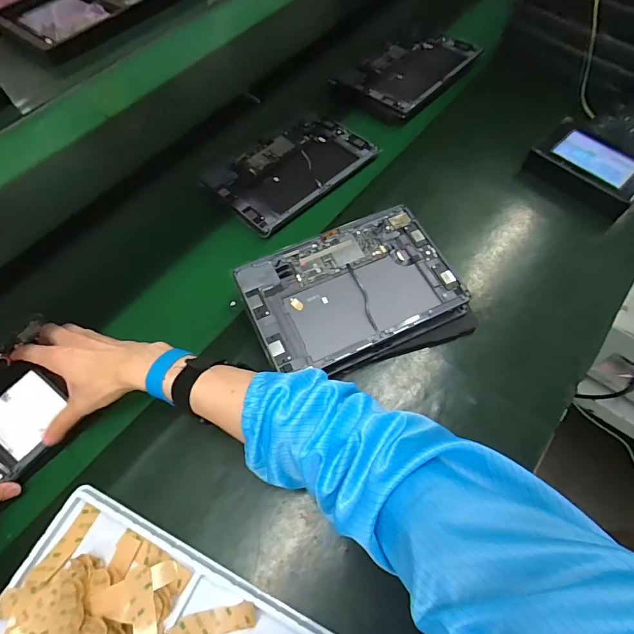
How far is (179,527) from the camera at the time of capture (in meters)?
0.417

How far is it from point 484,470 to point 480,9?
0.906 metres

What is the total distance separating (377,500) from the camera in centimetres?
27.6

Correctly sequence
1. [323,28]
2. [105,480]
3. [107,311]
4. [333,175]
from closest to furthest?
[105,480] → [107,311] → [333,175] → [323,28]

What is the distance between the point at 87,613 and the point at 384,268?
47.6 centimetres

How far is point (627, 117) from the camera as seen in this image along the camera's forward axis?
0.665m

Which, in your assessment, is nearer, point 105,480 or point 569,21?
point 105,480

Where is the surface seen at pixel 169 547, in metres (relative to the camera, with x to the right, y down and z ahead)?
(-0.148, 0.233, 0.399)

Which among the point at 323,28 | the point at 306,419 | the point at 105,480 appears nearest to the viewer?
the point at 306,419

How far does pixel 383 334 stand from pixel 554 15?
0.710 meters

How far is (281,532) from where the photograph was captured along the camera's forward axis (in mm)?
416

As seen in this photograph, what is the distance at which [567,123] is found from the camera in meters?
0.663

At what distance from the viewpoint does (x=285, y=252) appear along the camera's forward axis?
524 millimetres

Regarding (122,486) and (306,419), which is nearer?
(306,419)

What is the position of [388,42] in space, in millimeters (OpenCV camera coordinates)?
(154, -589, 848)

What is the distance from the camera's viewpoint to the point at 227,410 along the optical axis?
1.212 ft

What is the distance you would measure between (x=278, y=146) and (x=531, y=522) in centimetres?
64.4

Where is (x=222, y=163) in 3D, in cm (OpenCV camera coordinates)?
(-16.0, -26.0, 66.8)

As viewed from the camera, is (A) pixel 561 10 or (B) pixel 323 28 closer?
(A) pixel 561 10

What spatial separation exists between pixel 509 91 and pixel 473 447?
0.813m

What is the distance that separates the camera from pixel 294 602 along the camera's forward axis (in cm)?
38.8

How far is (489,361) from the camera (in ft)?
1.747

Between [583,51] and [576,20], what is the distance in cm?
5.5
